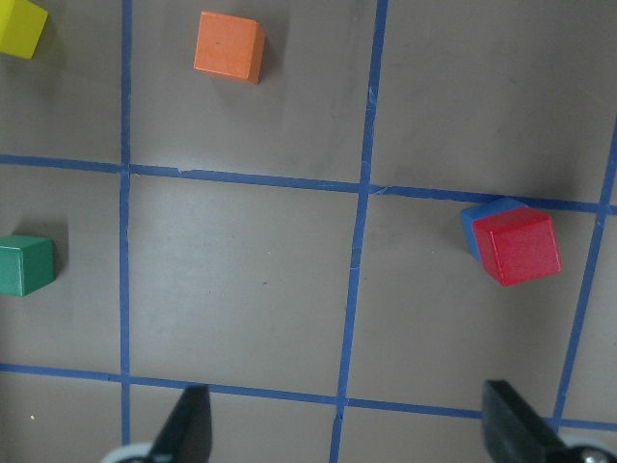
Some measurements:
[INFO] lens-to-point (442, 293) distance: 46.9 cm
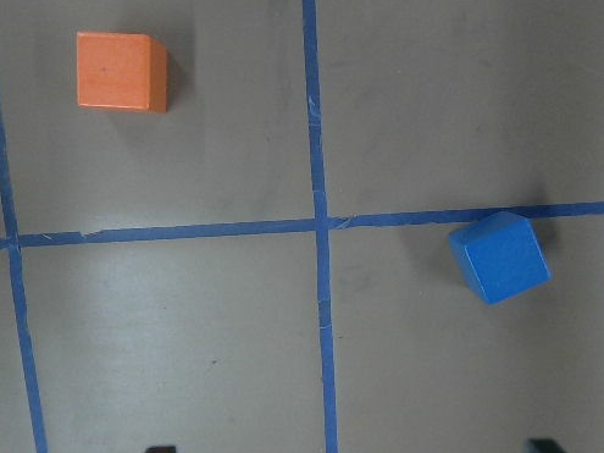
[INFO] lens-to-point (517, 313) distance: 45.5 cm
